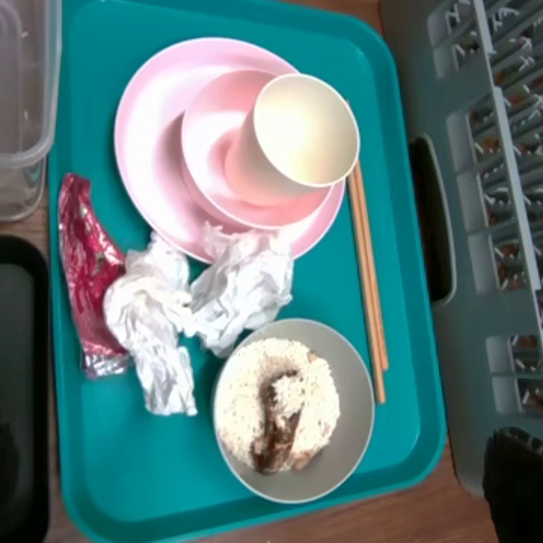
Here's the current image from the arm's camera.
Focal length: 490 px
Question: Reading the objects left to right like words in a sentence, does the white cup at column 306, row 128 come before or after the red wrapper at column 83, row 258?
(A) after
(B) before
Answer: A

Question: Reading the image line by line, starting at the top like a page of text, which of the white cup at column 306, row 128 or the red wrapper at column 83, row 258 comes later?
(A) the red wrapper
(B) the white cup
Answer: A

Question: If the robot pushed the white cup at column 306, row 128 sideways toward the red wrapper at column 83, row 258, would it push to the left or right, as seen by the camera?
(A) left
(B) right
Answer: A

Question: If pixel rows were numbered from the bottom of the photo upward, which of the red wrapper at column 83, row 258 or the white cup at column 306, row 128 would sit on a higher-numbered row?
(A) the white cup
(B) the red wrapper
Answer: A

